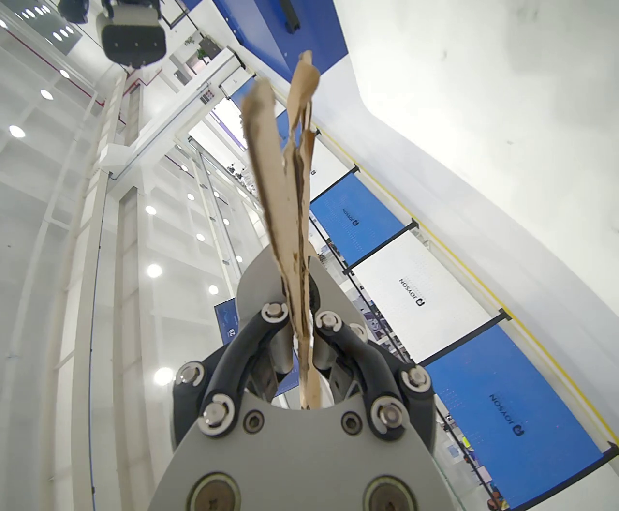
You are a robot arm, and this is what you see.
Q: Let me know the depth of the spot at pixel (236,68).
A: Maybe 17.4 feet.
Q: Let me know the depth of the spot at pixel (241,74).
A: Maybe 17.4 feet.
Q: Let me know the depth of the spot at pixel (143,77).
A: Maybe 20.3 feet.
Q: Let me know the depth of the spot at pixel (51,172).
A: Maybe 13.4 feet.
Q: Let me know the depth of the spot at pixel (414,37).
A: Maybe 1.1 feet.
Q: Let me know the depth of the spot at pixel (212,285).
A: Maybe 17.0 feet.
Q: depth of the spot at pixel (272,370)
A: Looks like 0.3 feet.
